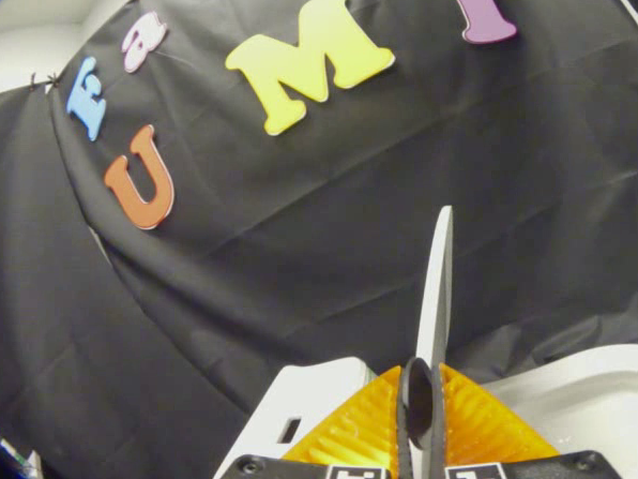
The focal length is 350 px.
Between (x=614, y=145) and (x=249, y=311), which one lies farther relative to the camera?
(x=249, y=311)

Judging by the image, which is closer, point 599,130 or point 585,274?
point 599,130

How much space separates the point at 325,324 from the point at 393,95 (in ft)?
2.73

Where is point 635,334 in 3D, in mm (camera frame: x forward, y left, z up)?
(730, -999, -385)

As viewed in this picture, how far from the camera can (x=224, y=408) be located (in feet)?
4.46

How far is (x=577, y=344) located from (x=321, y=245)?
0.96m

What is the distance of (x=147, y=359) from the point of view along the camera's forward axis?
1.23 meters

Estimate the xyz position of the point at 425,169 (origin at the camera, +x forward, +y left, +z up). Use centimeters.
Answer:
(86.7, -27.6, 21.4)

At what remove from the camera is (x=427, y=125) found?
2.692ft

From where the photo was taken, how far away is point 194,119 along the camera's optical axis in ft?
3.19

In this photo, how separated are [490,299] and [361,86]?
820 millimetres

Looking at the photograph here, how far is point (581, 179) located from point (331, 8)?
913 mm

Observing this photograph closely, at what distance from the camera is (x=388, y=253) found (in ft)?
3.23

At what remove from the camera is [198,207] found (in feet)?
3.56

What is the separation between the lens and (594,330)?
0.86 metres

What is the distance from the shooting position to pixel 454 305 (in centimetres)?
100.0

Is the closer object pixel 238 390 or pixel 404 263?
pixel 404 263

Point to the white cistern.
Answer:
(302,413)
